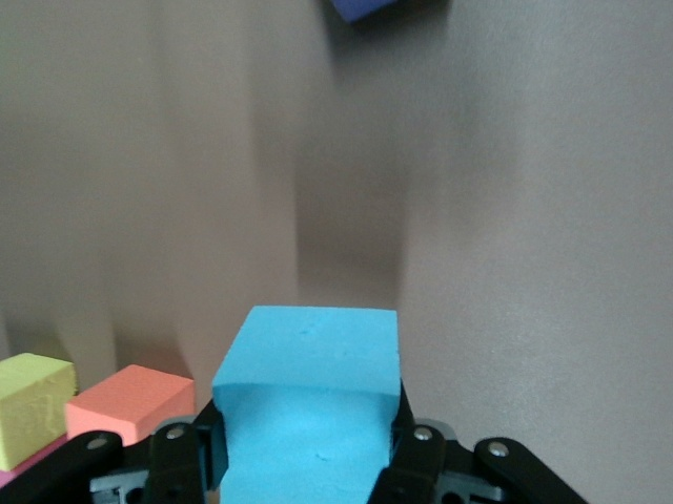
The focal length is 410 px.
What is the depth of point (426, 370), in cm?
24.5
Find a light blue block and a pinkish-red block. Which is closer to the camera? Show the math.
Light blue block: at (307, 380), depth ≈ 12.5 cm
Pinkish-red block: at (129, 403), depth ≈ 27.1 cm
Comparison: 12.5 < 27.1
Closer: light blue block
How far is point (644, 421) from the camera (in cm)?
21.3
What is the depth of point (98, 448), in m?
0.10
